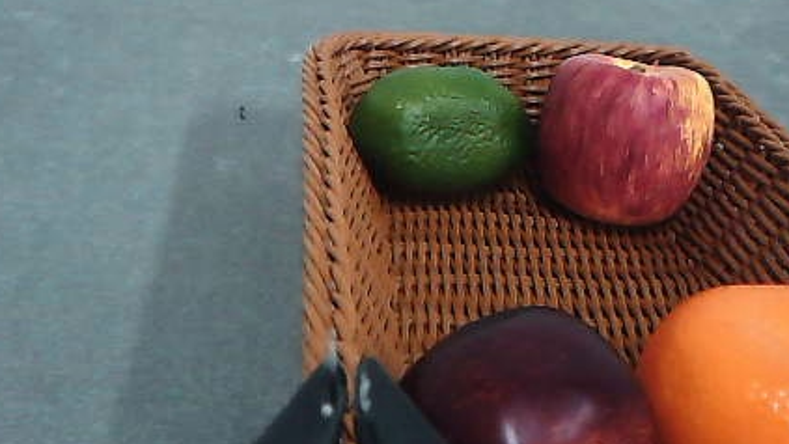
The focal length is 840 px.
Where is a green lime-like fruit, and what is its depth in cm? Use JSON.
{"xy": [442, 129], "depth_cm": 35.6}
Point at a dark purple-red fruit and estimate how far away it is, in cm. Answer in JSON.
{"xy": [536, 418], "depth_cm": 20.2}
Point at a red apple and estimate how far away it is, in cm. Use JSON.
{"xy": [625, 137], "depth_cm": 33.9}
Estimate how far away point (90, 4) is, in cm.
60.8
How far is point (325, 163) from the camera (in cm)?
30.2
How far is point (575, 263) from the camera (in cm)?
35.4
